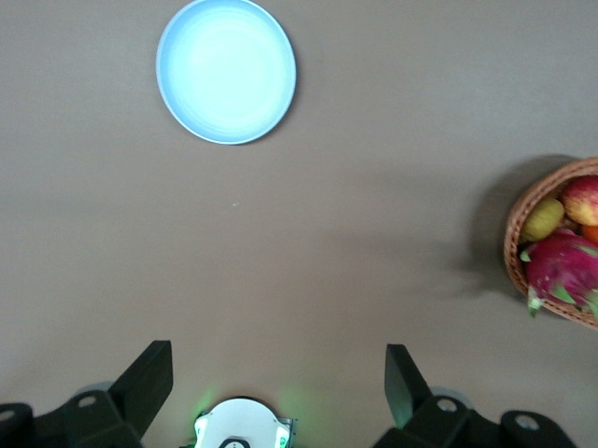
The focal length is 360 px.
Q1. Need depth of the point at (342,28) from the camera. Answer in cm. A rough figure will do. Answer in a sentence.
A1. The point at (342,28) has a depth from the camera of 51 cm.

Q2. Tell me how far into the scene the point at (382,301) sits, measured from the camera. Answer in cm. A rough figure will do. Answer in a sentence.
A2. The range from the camera to the point at (382,301) is 64 cm.

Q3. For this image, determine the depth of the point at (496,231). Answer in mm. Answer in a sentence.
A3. The point at (496,231) appears at a camera distance of 602 mm.

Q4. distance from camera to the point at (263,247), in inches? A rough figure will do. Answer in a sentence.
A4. The estimated depth of the point at (263,247) from the camera is 24 in.

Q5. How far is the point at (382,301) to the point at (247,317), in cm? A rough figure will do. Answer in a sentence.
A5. Taking depth into account, the point at (382,301) and the point at (247,317) are 24 cm apart.

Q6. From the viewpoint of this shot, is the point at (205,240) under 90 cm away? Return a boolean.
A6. True

